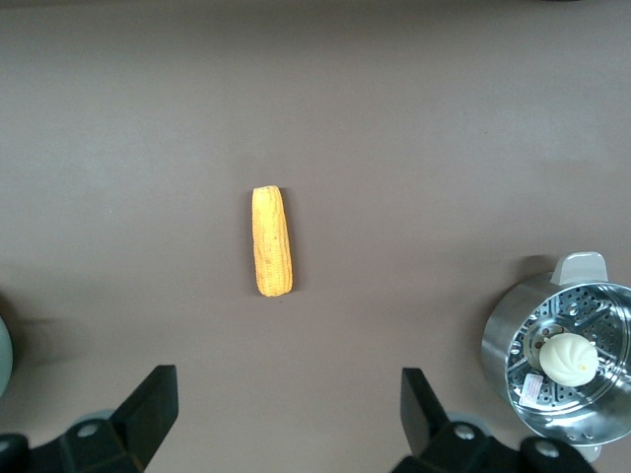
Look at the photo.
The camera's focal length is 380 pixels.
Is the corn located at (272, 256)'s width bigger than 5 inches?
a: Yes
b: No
b
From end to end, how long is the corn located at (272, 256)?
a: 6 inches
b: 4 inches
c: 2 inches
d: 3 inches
a
